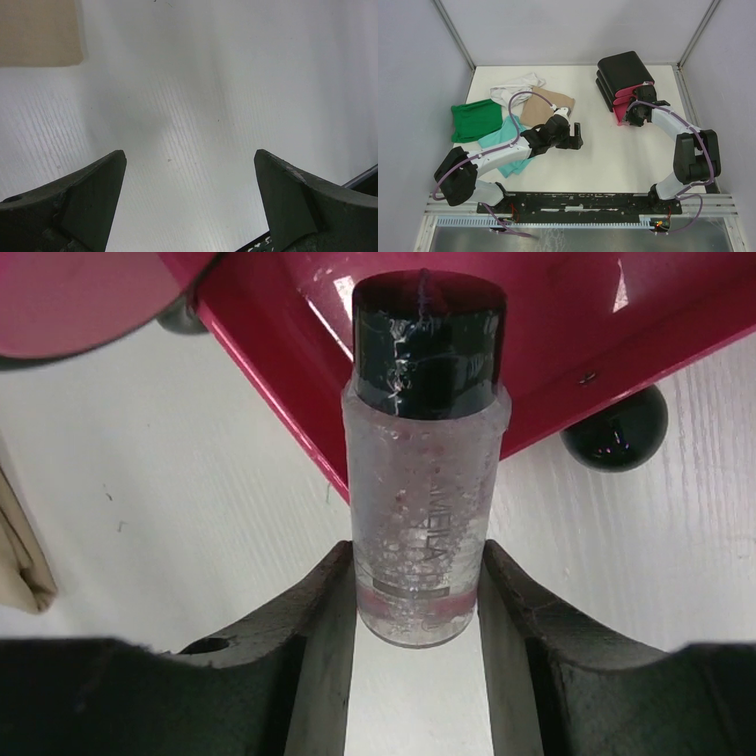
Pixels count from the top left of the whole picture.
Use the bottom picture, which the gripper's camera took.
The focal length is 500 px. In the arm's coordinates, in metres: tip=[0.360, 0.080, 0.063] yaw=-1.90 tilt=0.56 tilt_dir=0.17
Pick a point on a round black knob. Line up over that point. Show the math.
Round black knob: pixel (618, 435)
Going straight down, the gripper lands at: (416, 549)
Offset right in the image ≈ 0.054 m
Offset up in the image ≈ 0.031 m
Image right, in the arm's axes = (cos(yaw), sin(yaw)) = (cos(-1.90), sin(-1.90)) = (-0.323, -0.946)
Image up, in the arm's axes = (-sin(yaw), cos(yaw)) = (0.946, -0.323)
Move = offset right × image right + offset up × image up = 0.054 × (-0.323, -0.946) + 0.031 × (0.946, -0.323) = (0.012, -0.061) m
Goal = tip + move = (0.360, 0.080) + (0.012, -0.061) = (0.372, 0.019) m
Distance to move = √(0.012² + (-0.061)²) = 0.062 m
Lined up already (within 0.02 m)? 0.062 ≥ 0.02, so no
